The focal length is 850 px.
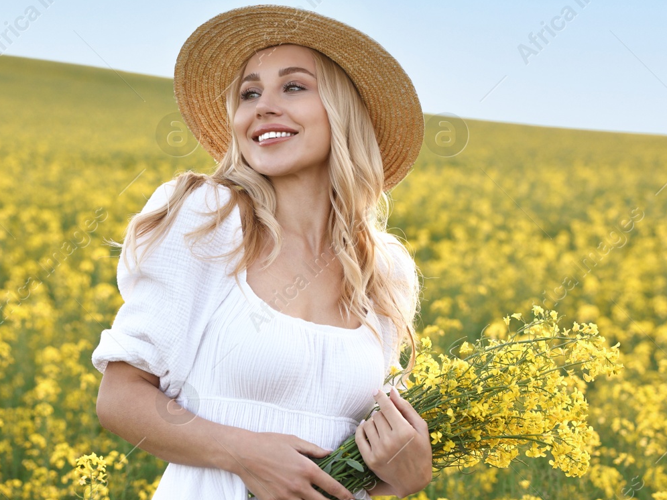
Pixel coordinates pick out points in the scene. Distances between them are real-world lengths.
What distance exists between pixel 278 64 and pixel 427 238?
6.80 metres

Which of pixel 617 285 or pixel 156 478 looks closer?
pixel 156 478

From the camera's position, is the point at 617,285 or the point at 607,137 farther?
the point at 607,137

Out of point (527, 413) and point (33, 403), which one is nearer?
point (527, 413)

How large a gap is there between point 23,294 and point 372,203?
4.64 meters

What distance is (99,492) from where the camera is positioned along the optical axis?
2.64 m

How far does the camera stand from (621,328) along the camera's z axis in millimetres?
6942

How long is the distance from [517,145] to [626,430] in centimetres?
2516

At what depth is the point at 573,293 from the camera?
7.96 meters

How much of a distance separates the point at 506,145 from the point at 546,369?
89.1 feet

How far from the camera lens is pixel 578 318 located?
6774 millimetres

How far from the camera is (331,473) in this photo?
1652 millimetres

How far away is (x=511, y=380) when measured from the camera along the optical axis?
1.72 metres

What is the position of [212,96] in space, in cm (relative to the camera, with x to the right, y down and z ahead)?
(-31, -38, 215)

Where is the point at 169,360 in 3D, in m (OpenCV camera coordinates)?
(-0.32, 0.21, 1.64)

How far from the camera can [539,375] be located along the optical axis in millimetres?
1747

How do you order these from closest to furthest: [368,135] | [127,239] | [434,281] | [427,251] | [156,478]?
1. [127,239]
2. [368,135]
3. [156,478]
4. [434,281]
5. [427,251]

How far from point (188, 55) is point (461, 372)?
3.35 feet

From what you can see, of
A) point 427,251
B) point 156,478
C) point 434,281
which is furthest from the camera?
point 427,251

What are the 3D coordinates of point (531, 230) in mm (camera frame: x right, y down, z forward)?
(2412, -232, 10493)

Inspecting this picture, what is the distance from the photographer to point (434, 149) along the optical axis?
2077 cm

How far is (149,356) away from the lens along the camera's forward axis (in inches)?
63.6

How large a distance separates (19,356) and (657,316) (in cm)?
567
